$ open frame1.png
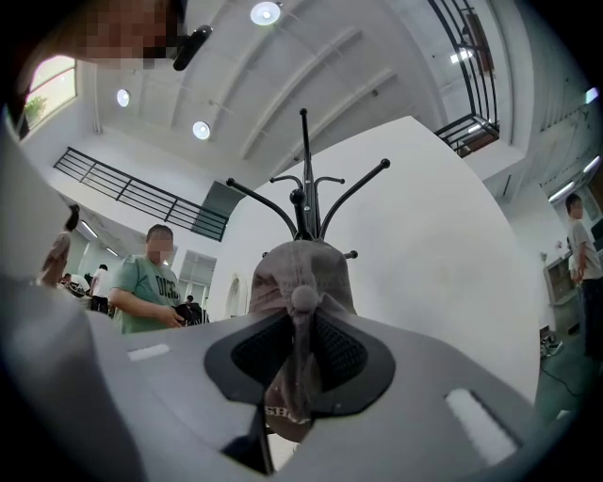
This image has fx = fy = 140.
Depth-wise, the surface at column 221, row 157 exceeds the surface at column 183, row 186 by 1.22 meters.
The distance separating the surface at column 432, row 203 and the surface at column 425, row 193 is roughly 0.05 meters.
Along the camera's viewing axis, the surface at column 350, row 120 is 3.58 meters out.
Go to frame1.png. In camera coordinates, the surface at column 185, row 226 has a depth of 3.24 meters.
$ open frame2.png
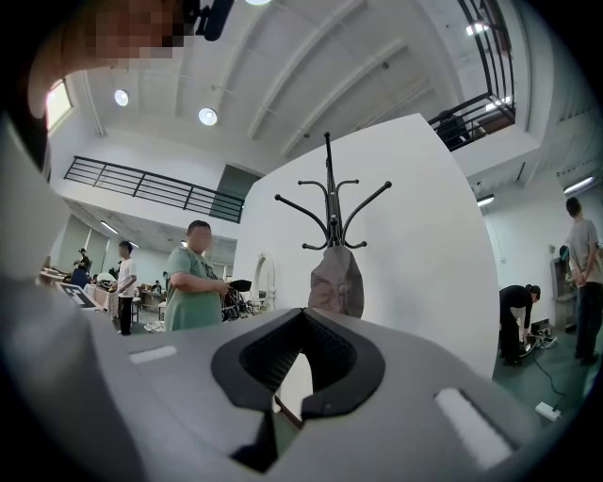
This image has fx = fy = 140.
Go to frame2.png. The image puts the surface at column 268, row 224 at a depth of 1.86 meters.
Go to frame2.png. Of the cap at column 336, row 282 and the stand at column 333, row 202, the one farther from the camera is the stand.
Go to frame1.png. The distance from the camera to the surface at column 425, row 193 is 0.37 meters.
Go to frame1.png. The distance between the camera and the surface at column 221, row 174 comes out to 4.68 meters.
